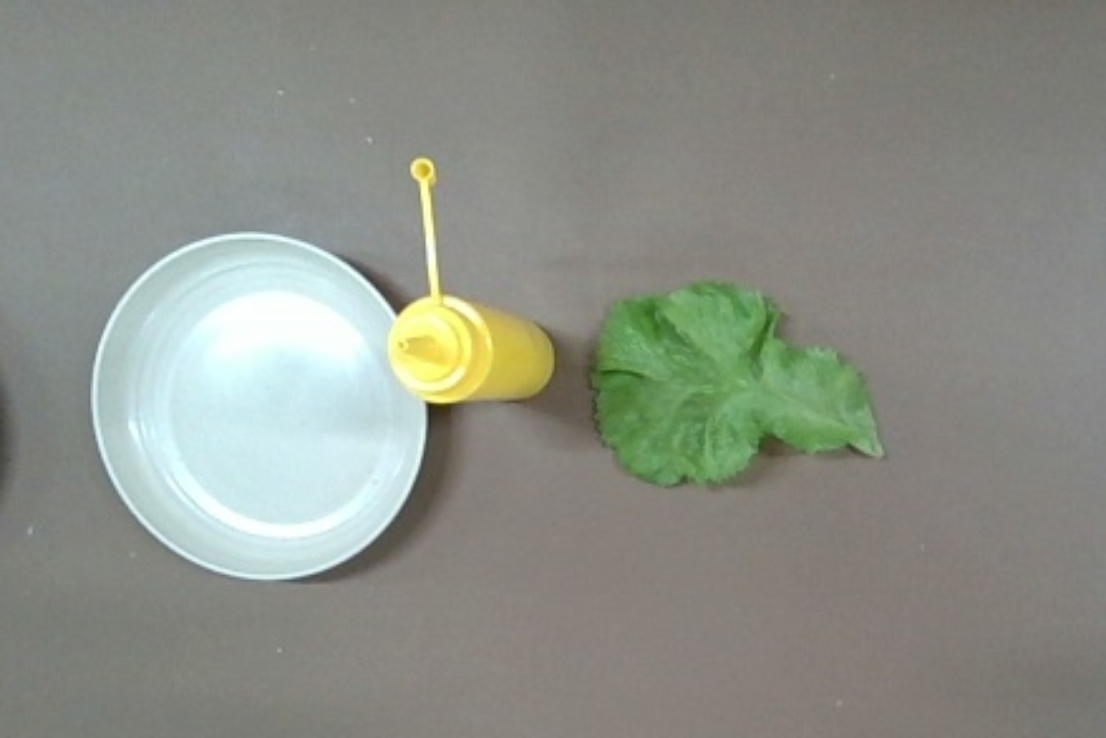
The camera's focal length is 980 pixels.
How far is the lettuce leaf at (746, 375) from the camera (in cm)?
56.1
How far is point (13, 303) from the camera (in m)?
0.585
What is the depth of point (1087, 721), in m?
0.577
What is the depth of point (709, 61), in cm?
54.7
